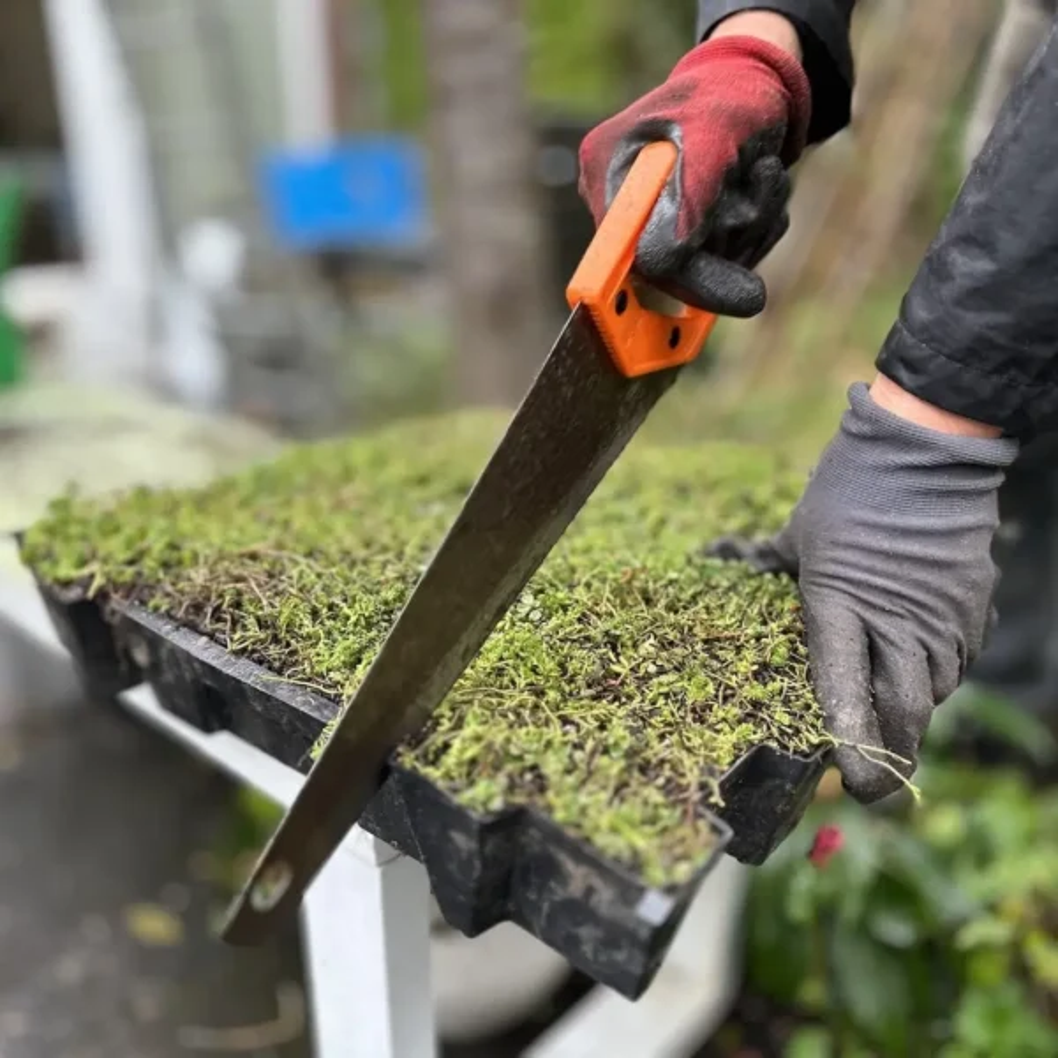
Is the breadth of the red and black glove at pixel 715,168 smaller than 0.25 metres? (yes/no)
yes
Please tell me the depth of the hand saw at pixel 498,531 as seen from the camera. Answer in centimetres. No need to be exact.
Maybe 71 centimetres.
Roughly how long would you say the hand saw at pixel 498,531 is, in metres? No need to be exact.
Somewhere around 0.42 metres.
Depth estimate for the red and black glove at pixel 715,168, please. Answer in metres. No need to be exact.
Estimated at 0.73 metres.
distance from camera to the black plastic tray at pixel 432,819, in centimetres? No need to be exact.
68 centimetres from the camera.
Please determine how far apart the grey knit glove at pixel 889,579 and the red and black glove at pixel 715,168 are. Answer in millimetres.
My estimate is 224 millimetres.
